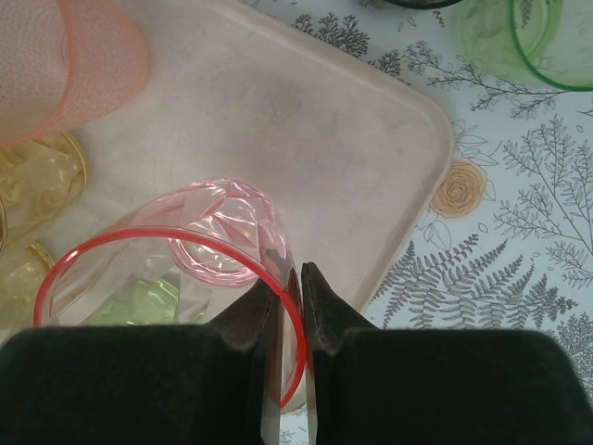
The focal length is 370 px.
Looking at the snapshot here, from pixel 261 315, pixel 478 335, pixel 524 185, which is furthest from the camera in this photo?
pixel 524 185

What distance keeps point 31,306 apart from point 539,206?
364mm

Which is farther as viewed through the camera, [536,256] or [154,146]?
[536,256]

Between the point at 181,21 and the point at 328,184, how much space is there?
0.426 feet

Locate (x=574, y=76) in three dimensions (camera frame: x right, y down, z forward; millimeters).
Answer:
(167, -87, 218)

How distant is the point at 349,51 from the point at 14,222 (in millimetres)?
196

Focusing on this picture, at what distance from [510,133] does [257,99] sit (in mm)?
162

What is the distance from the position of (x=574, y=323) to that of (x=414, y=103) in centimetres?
21.5

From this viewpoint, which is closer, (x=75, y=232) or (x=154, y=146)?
(x=154, y=146)

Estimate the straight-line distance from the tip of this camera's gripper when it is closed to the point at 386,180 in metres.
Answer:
0.117

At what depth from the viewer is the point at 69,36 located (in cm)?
12.4

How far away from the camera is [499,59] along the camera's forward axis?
6.81 inches

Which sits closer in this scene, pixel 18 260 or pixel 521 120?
pixel 521 120

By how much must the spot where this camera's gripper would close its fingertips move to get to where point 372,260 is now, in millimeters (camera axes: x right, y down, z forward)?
(54, 9, 109)

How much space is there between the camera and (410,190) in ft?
0.790

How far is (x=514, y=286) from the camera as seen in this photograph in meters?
0.268

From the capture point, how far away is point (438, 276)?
26.6cm

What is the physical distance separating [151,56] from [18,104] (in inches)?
3.45

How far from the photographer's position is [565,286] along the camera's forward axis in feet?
0.880

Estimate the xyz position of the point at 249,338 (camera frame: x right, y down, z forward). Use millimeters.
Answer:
(-10, 23, 71)

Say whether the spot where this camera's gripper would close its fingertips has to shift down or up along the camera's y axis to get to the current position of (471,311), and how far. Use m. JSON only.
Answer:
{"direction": "down", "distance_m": 0.050}

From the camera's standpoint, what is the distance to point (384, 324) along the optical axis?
28.0cm

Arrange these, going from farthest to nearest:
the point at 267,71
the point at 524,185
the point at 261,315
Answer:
the point at 524,185
the point at 267,71
the point at 261,315

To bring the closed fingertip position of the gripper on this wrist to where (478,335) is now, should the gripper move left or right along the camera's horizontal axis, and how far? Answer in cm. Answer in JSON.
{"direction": "right", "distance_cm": 1.9}

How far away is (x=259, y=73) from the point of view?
0.217 metres

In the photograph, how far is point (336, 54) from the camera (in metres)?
0.211

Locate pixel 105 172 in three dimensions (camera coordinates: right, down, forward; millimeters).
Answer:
(-127, -32, 239)
